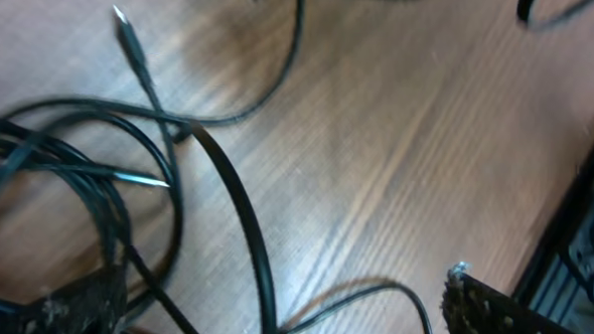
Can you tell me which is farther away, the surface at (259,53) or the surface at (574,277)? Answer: Of the surface at (259,53) and the surface at (574,277), the one sitting further away is the surface at (574,277).
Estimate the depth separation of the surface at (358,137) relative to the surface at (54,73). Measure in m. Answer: The depth gap between the surface at (54,73) and the farther surface at (358,137) is 0.080m.
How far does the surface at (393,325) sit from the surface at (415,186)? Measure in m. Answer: A string stretched from the surface at (415,186) to the surface at (393,325) would measure 0.113m.
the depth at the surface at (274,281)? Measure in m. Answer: The distance from the camera to the surface at (274,281) comes out to 0.220m.
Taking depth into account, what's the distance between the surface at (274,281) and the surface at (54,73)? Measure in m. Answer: Measured point to point, the surface at (274,281) and the surface at (54,73) are 0.176m apart.
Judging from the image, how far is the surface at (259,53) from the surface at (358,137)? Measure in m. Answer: A string stretched from the surface at (259,53) to the surface at (358,137) would measure 0.094m.
